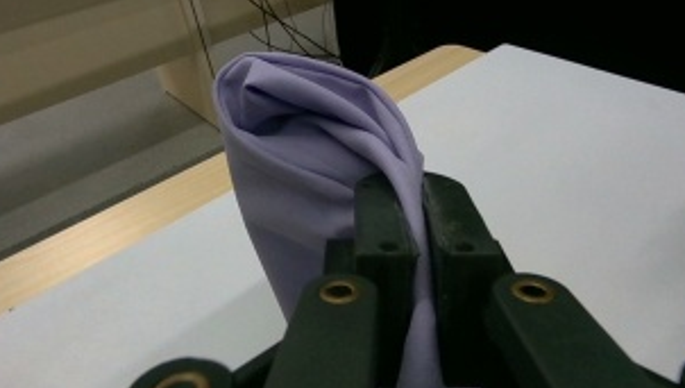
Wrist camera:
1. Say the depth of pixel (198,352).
around 32.8 centimetres
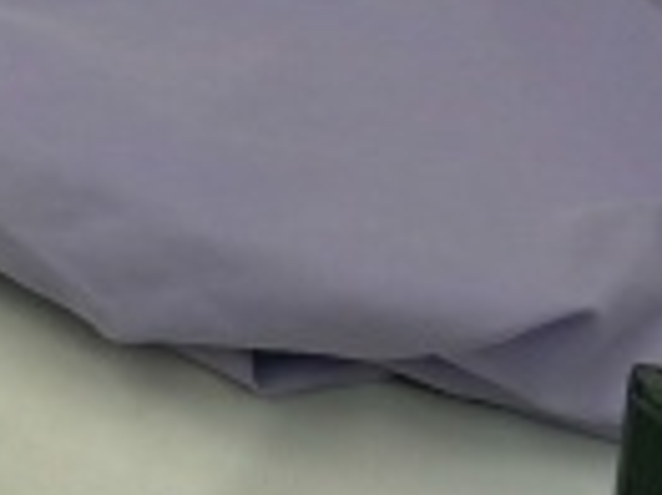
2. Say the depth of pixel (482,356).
around 17.3 centimetres
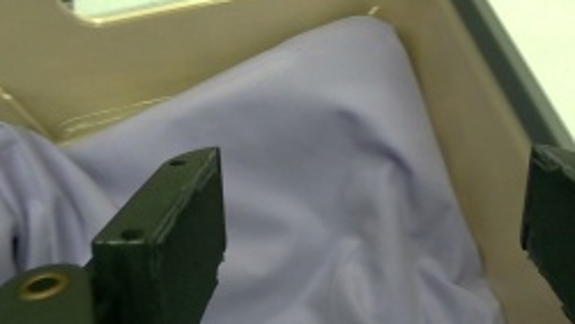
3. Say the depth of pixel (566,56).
around 24.4 centimetres
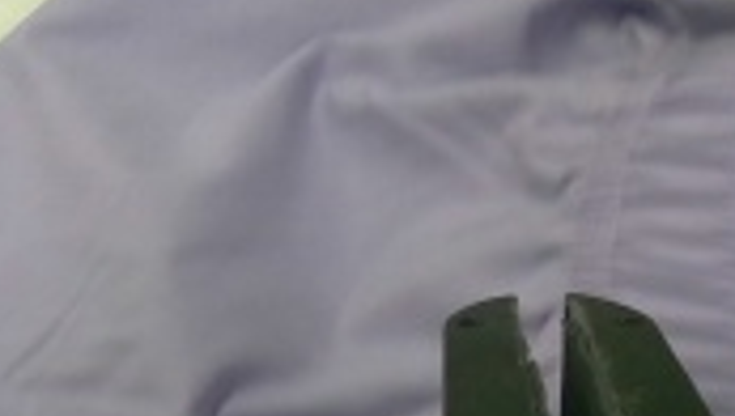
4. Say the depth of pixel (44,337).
around 17.7 centimetres
